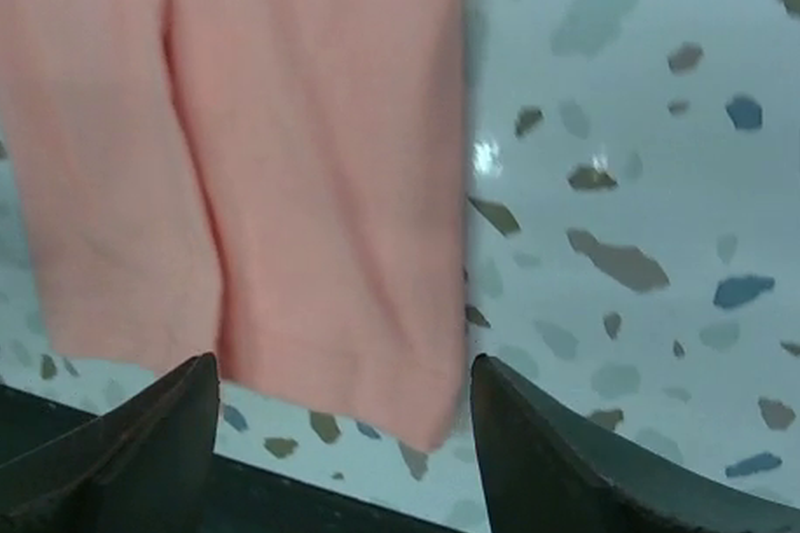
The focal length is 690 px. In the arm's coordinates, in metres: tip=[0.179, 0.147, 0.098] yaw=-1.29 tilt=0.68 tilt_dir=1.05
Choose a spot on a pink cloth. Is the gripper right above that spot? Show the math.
Pink cloth: at (220, 32)
Going straight down, the gripper lands at: (484, 241)
Error right in the image: about -0.100 m
Error up in the image: about 0.061 m
Image right, in the arm's axes = (cos(yaw), sin(yaw)) = (cos(-1.29), sin(-1.29)) = (0.277, -0.961)
Image up, in the arm's axes = (-sin(yaw), cos(yaw)) = (0.961, 0.277)
Move = error right * image right + error up * image up = -0.100 * (0.277, -0.961) + 0.061 * (0.961, 0.277) = (0.031, 0.113) m
Goal = tip + move = (0.179, 0.147) + (0.031, 0.113) = (0.210, 0.260) m
Distance to move = sqrt(0.031^2 + 0.113^2) = 0.117 m
Lined up (within 0.02 m)? 0.117 >= 0.02, so no
